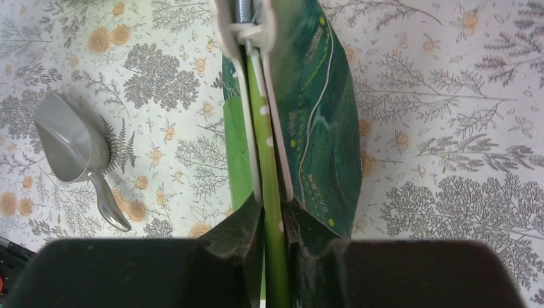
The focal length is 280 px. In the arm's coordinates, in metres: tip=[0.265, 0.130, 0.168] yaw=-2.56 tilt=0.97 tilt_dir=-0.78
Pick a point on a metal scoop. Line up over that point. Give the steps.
Metal scoop: at (72, 139)
Where the gripper would land: (318, 182)
Gap right in the picture ≈ -0.344 m
Gap up in the picture ≈ 0.061 m
Picture right, in the arm's axes = (cos(yaw), sin(yaw)) = (cos(-2.56), sin(-2.56)) = (-0.836, -0.549)
Picture up, in the arm's axes = (-sin(yaw), cos(yaw)) = (0.549, -0.836)
Move = gap right × picture right + gap up × picture up = -0.344 × (-0.836, -0.549) + 0.061 × (0.549, -0.836) = (0.321, 0.138) m
Goal = tip + move = (0.265, 0.130) + (0.321, 0.138) = (0.586, 0.268) m
Distance to move = √(0.321² + 0.138²) = 0.349 m
Lined up before the move (within 0.02 m)? 0.349 ≥ 0.02, so no
